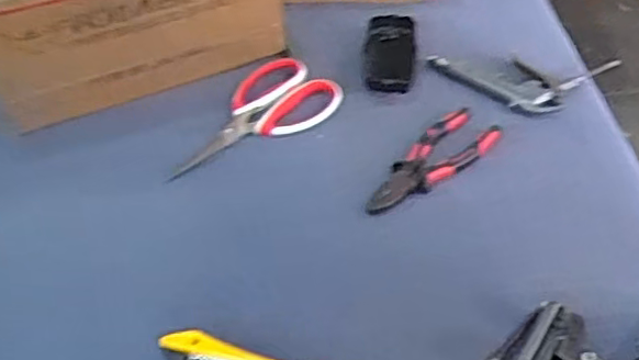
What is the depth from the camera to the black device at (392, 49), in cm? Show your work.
Edge pixels: (389, 14), (389, 92)
True span across the line of sight ≈ 8.2 cm
Span in pixels = 92 - 14 = 78 px
Focal length ≈ 680 px
Distance from the camera = focal length × true span / span in pixels = 680 × 8.2 / 78 = 71.5 cm
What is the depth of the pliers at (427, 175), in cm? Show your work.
Edge pixels: (366, 212), (496, 125)
True span across the line of sight ≈ 14.2 cm
Span in pixels = √((496 - 366)² + (212 - 125)²) = 156 px
Distance from the camera = focal length × true span / span in pixels = 680 × 14.2 / 156 = 61.9 cm
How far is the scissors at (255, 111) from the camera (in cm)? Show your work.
Edge pixels: (178, 166), (340, 105)
True span across the line of sight ≈ 16.9 cm
Span in pixels = √((340 - 178)² + (166 - 105)²) = 173 px
Distance from the camera = focal length × true span / span in pixels = 680 × 16.9 / 173 = 66.4 cm
